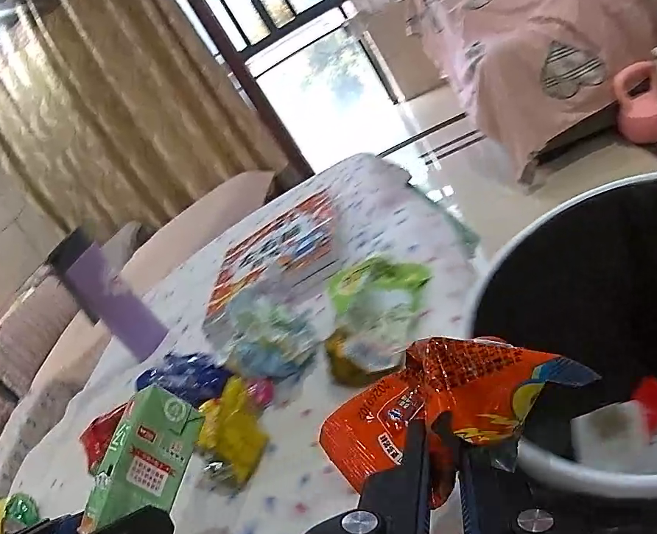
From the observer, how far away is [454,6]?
1501 millimetres

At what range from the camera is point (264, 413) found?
0.324 metres

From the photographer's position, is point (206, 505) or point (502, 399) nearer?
point (502, 399)

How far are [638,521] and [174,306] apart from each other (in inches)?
25.83

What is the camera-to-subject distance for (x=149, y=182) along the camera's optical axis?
247.3 centimetres

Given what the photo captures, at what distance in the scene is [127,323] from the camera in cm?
56.3

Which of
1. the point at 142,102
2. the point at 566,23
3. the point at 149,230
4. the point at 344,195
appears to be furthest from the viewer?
the point at 149,230

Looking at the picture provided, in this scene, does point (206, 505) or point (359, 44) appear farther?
point (359, 44)

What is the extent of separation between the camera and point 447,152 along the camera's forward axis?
2.046 metres

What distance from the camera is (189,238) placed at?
1791 millimetres

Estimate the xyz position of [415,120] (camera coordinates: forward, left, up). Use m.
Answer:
(2.988, -0.557, 1.022)

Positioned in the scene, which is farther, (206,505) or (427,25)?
(427,25)

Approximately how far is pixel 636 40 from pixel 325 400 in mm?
1391

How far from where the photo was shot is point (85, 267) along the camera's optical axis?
529 mm

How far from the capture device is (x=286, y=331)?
1.031 ft

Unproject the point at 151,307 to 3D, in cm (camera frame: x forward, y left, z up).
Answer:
(76.8, 32.1, -6.3)

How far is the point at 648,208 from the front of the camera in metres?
0.229

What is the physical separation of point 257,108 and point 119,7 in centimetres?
102.9

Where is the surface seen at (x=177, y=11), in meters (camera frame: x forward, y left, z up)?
(2.002, 0.855, 1.315)

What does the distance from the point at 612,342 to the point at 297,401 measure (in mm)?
229

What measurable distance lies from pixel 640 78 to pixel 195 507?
1.499 metres

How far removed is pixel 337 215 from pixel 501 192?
1.095 metres

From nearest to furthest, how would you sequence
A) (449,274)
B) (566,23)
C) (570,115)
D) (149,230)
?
(449,274), (566,23), (570,115), (149,230)
